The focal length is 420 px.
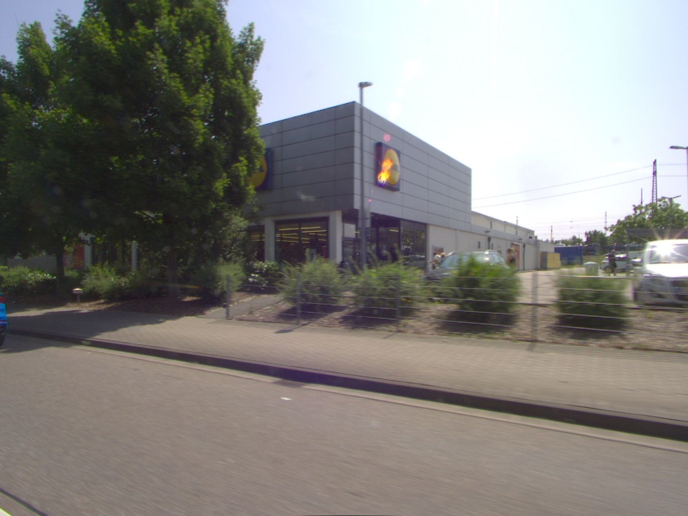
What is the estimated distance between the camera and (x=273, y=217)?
21480 millimetres

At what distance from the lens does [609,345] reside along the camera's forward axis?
6.67 meters

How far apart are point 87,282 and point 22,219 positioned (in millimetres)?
4539

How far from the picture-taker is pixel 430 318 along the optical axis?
29.9ft

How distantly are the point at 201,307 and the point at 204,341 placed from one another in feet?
16.5

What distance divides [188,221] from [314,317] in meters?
6.97

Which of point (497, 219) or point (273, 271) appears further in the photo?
point (497, 219)

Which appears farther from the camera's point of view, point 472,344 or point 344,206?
point 344,206

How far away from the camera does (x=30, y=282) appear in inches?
821

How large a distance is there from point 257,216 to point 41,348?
1105cm

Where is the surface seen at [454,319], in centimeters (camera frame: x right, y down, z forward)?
(231, 123, 878)

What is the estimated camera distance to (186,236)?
13281 mm

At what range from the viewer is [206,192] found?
40.6ft

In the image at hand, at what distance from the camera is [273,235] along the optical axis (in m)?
21.6

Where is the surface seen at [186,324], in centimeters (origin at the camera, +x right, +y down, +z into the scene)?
(-390, 157, 1044)

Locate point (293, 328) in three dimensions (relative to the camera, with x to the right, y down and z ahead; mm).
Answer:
(-1117, 1502, 9308)

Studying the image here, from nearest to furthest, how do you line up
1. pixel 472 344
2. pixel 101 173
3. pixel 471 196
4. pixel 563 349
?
pixel 563 349 < pixel 472 344 < pixel 101 173 < pixel 471 196

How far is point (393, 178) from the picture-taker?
2069 cm

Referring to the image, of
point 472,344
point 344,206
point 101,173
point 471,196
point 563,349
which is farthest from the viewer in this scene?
point 471,196

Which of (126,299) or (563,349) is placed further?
(126,299)

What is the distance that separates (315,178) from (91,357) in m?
13.8

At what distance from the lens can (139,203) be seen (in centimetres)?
1224

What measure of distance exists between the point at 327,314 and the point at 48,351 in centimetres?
572
